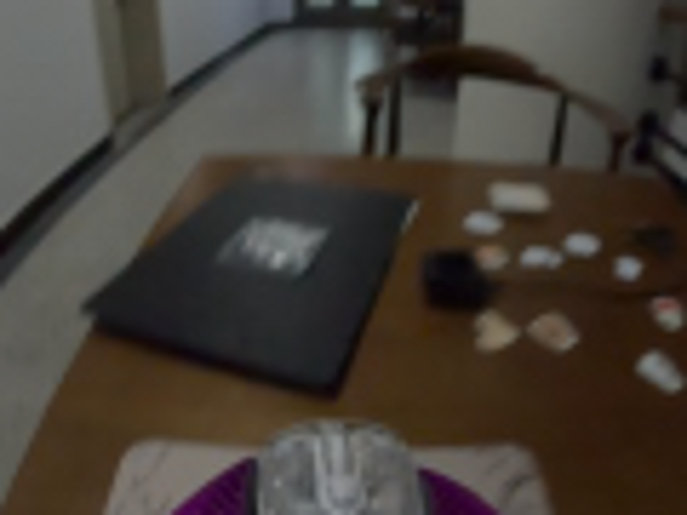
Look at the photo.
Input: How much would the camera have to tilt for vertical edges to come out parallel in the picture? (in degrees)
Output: roughly 33°
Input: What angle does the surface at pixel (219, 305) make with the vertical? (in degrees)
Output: roughly 87°
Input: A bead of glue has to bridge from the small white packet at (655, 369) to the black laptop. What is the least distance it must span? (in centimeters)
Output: roughly 22.8 centimeters
